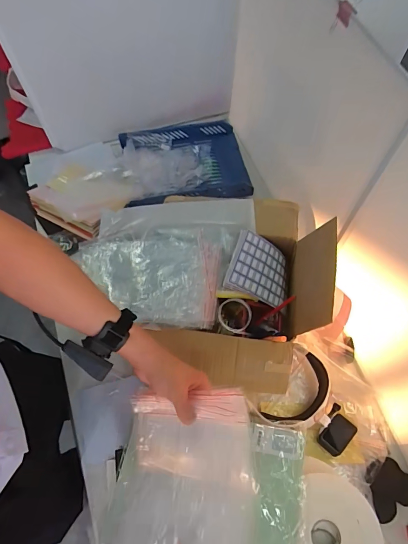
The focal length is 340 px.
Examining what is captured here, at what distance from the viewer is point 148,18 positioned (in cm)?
101.8

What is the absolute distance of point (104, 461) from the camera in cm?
62.2

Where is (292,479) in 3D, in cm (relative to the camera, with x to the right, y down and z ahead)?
(15.1, 35.5, 53.4)

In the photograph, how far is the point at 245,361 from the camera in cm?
59.1

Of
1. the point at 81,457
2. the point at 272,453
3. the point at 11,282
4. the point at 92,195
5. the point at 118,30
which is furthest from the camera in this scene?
the point at 118,30

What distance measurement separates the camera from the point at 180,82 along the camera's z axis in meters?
1.21

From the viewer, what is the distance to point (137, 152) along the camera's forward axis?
98.7cm

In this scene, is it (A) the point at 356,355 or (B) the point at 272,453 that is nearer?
(B) the point at 272,453

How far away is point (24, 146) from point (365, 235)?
3.226ft

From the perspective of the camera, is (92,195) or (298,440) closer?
(298,440)

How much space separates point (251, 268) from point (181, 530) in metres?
0.44

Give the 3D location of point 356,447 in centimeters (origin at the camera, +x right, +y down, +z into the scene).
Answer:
(29.9, 34.5, 61.6)

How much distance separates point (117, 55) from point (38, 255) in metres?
1.00

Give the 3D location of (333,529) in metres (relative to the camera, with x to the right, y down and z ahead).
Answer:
(0.218, 0.431, 0.511)

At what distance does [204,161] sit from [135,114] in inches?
22.28

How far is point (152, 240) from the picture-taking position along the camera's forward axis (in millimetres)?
687

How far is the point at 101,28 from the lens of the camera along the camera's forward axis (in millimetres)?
1089

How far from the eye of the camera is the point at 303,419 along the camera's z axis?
594 millimetres

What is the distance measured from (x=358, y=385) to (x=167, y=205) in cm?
54.3

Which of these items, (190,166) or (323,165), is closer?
(323,165)

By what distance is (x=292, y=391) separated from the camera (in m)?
0.68

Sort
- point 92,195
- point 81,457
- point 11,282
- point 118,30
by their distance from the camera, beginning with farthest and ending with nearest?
point 118,30 → point 92,195 → point 81,457 → point 11,282

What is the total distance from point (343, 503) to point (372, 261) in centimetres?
43.0
